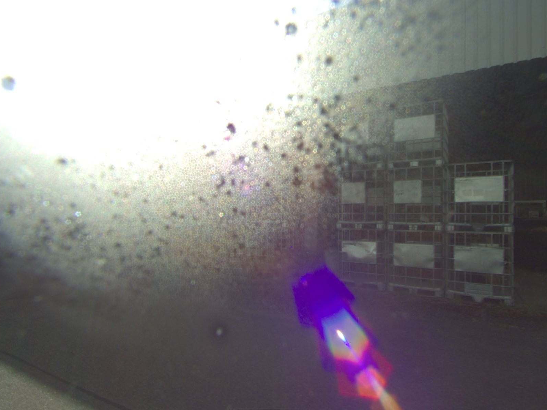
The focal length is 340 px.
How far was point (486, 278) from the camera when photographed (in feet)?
22.1

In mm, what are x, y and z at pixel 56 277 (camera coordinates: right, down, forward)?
(-5227, 1681, 7974)

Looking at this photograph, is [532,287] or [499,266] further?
[532,287]

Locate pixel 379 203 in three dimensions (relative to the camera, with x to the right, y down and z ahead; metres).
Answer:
(2.42, -0.03, 7.67)

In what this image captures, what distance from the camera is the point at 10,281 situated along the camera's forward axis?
752 cm

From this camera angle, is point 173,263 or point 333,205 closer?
point 173,263

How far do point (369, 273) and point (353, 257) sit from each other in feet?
4.60

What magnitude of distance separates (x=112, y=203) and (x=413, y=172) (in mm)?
9799

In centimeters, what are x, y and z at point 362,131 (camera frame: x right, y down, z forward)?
(178, -142, 677)

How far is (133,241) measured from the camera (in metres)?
10.3

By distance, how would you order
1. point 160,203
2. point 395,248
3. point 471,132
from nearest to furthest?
point 395,248 < point 160,203 < point 471,132

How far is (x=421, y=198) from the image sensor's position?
619cm

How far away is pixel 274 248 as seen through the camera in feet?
30.9

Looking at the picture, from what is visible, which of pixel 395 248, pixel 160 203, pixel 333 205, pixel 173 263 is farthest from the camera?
pixel 333 205

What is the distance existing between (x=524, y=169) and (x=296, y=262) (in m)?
16.5

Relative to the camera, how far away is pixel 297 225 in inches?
316

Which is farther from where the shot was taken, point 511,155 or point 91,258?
point 511,155

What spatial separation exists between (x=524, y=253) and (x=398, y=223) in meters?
5.18

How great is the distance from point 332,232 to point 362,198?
2.43 metres

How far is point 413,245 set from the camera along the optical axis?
7.34 metres

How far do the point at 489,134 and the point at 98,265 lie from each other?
1449 cm

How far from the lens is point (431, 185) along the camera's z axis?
7.50 meters

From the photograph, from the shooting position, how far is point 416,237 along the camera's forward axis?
7.55m
